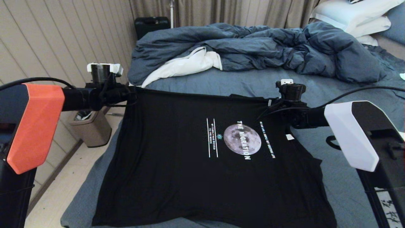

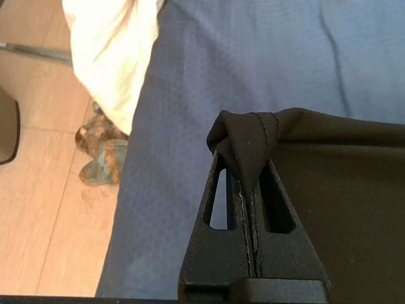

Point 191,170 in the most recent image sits 9.1 inches from the camera.
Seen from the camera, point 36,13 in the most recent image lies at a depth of 45.4 inches.
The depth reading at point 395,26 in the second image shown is 11.5 inches.
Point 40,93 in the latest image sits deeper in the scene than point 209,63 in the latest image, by 28.6 inches.
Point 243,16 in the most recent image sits 11.3 inches from the camera.
